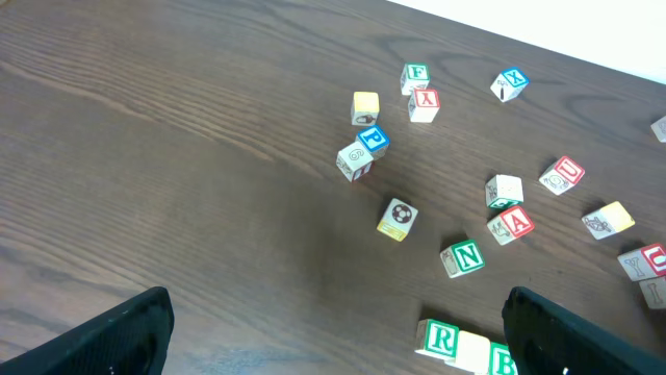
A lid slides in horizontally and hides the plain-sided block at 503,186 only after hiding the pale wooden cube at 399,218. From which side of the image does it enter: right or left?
left
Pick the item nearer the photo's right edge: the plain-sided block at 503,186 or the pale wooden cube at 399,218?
the plain-sided block
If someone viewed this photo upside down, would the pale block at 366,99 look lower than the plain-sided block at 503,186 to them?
yes
